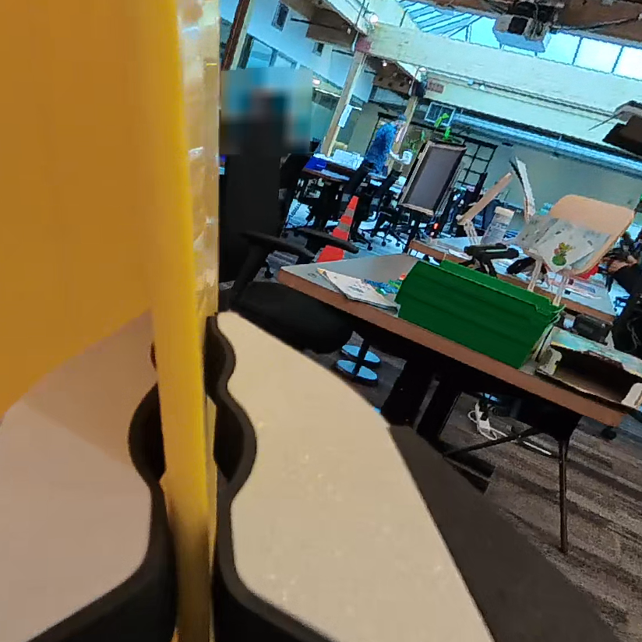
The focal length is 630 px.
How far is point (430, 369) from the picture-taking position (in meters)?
1.463

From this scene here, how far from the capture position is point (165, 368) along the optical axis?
3.04 inches

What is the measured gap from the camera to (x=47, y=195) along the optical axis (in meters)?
0.155

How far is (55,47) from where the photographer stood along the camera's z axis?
0.467 feet

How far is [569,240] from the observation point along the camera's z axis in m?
2.233
